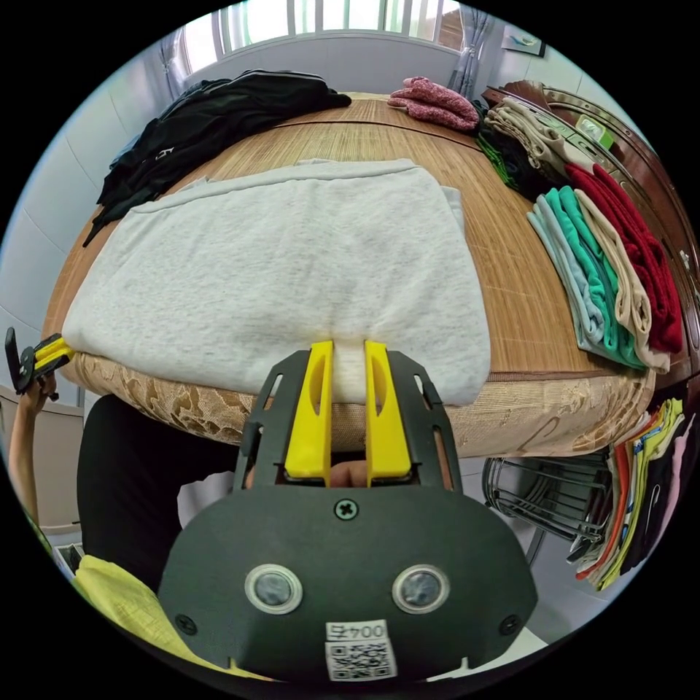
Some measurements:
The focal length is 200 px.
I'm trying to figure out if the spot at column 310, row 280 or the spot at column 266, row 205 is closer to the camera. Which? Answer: The spot at column 310, row 280
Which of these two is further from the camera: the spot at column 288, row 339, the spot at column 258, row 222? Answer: The spot at column 258, row 222
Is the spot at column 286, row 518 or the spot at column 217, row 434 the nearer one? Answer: The spot at column 286, row 518
